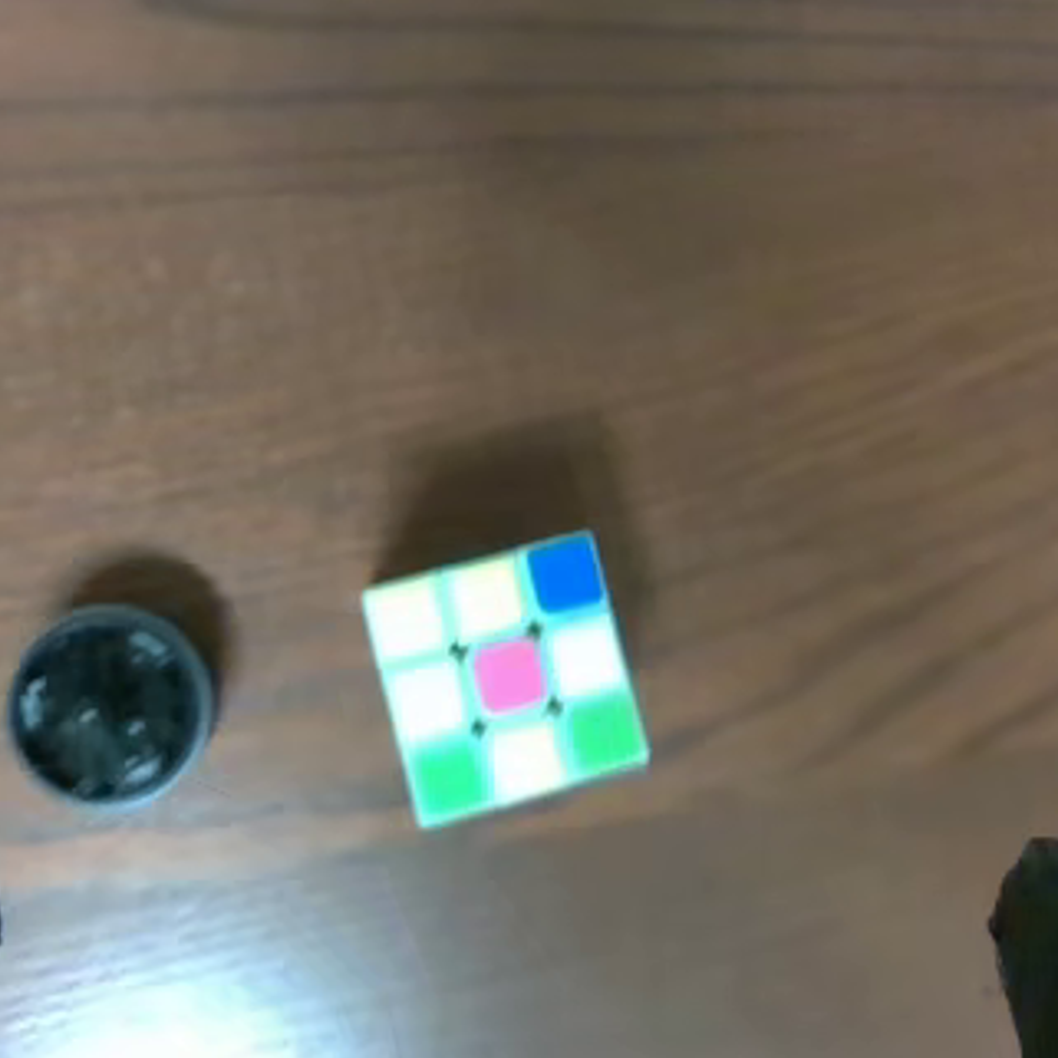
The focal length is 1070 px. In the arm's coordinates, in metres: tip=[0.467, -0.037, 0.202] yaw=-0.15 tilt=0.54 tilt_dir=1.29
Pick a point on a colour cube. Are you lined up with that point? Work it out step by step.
Colour cube: pixel (505, 680)
Going straight down, the gripper lands at: (434, 738)
Offset right in the picture ≈ 0.016 m
Offset up in the picture ≈ 0.014 m
Picture right, in the arm's axes = (cos(yaw), sin(yaw)) = (cos(-0.15), sin(-0.15)) = (0.989, -0.149)
Picture up, in the arm's axes = (-sin(yaw), cos(yaw)) = (0.149, 0.989)
Move = offset right * picture right + offset up * picture up = 0.016 * (0.989, -0.149) + 0.014 * (0.149, 0.989) = (0.018, 0.011) m
New position = tip + move = (0.467, -0.037) + (0.018, 0.011) = (0.485, -0.026) m
Distance to move = sqrt(0.018^2 + 0.011^2) = 0.021 m
Lined up (within 0.02 m)? 0.021 >= 0.02, so no
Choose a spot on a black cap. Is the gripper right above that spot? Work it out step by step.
Black cap: pixel (117, 710)
Going straight down, the gripper lands at: (434, 738)
Offset right in the picture ≈ -0.079 m
Offset up in the picture ≈ 0.003 m
Picture right, in the arm's axes = (cos(yaw), sin(yaw)) = (cos(-0.15), sin(-0.15)) = (0.989, -0.149)
Picture up, in the arm's axes = (-sin(yaw), cos(yaw)) = (0.149, 0.989)
Move = offset right * picture right + offset up * picture up = -0.079 * (0.989, -0.149) + 0.003 * (0.149, 0.989) = (-0.078, 0.015) m
New position = tip + move = (0.467, -0.037) + (-0.078, 0.015) = (0.389, -0.022) m
Distance to move = sqrt((-0.078)^2 + 0.015^2) = 0.079 m
Lined up (within 0.02 m)? 0.079 >= 0.02, so no
